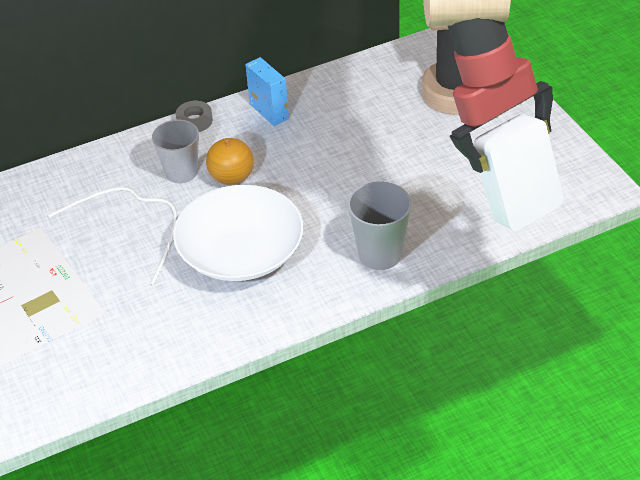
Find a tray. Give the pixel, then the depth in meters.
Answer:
(519, 171), 1.505 meters

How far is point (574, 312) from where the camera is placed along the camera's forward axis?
2.623m

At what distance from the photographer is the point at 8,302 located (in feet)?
5.878

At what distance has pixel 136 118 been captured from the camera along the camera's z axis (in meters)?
2.401

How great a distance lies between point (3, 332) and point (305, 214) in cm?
47.0

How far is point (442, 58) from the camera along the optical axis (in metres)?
1.992

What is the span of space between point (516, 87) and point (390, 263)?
0.414 metres

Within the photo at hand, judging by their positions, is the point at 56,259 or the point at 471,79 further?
the point at 56,259

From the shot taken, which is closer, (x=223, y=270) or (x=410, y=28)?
(x=223, y=270)

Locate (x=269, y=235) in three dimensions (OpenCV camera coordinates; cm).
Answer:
(-7.4, -0.7, 185.6)

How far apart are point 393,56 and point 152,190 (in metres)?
0.495

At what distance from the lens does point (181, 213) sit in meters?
1.836

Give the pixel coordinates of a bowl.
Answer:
[238, 232]

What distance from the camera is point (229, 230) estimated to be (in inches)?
73.51

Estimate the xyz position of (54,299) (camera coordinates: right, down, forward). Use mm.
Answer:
(-377, 84, 1792)

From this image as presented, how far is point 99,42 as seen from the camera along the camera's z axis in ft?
7.387

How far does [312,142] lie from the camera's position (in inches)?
78.86

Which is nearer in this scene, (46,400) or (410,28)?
(46,400)

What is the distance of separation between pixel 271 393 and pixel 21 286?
80.8 centimetres
